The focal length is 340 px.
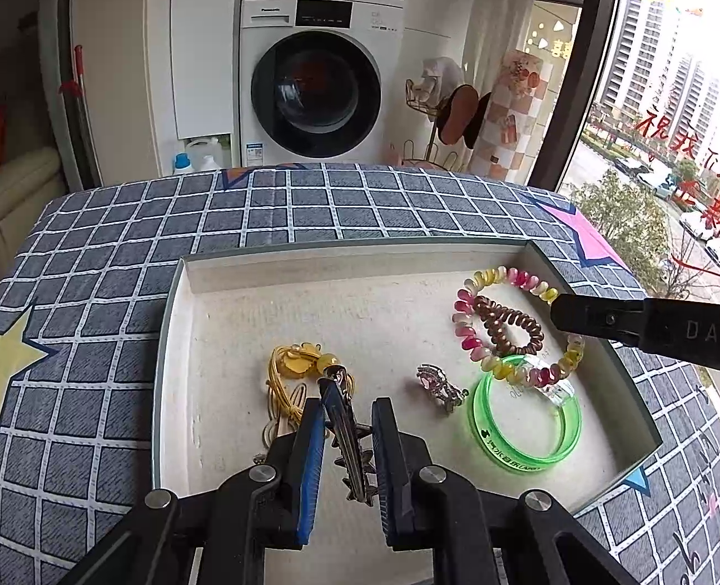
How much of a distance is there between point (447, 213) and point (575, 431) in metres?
0.260

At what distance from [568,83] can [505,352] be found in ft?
3.839

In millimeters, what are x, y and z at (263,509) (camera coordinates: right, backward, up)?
(-22, -64, -49)

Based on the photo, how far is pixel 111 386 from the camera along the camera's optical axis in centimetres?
17.1

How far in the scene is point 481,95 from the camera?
102.3 centimetres

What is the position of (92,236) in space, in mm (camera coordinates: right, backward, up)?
(-276, -274, 65)

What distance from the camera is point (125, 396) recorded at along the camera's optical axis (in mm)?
168

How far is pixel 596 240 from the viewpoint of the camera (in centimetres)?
40.3

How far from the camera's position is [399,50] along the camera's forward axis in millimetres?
1087

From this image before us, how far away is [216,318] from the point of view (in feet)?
0.717

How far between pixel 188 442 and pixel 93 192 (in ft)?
1.215

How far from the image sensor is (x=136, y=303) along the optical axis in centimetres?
22.2

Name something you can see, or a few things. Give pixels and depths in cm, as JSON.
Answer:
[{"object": "hair clip", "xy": [348, 440], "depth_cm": 11.4}]

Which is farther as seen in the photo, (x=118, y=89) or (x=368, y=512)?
(x=118, y=89)

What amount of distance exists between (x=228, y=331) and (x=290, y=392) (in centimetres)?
6.3

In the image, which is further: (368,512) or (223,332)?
(223,332)

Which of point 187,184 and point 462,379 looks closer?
point 462,379

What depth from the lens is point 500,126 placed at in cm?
91.8
